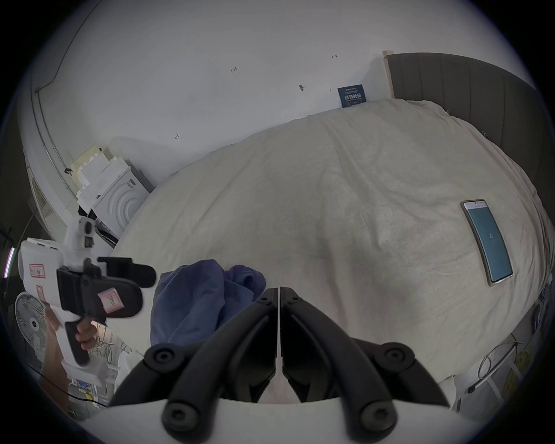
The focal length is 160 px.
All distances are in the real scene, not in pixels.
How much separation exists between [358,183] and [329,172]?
82 millimetres

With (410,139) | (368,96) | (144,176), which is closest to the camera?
(410,139)

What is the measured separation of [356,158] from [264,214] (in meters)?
0.26

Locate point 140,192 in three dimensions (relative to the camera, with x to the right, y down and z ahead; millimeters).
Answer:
(-1289, -281, 1171)

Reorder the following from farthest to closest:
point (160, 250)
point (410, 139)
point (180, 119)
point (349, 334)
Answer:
point (180, 119) > point (160, 250) > point (410, 139) > point (349, 334)

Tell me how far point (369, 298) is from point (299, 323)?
158mm

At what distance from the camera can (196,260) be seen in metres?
0.34

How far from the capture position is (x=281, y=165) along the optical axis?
473 mm

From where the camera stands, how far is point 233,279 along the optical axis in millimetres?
232

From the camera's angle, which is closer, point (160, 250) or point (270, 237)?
point (270, 237)

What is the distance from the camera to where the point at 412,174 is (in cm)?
25.9

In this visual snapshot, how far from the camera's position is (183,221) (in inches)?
19.24

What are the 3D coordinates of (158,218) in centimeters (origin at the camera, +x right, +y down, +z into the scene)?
(-54.4, -1.9, 62.7)

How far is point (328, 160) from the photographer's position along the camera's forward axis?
39.6 centimetres

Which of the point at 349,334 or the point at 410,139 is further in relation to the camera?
the point at 410,139

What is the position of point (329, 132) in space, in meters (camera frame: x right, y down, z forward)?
(0.190, -0.325, 0.519)

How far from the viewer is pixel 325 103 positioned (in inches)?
33.36

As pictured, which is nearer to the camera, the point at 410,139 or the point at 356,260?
the point at 356,260

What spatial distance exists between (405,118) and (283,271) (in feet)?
2.20

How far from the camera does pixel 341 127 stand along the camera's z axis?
0.52m

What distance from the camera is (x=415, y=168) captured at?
264mm

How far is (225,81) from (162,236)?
0.98 m

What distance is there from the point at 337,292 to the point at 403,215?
0.555 feet
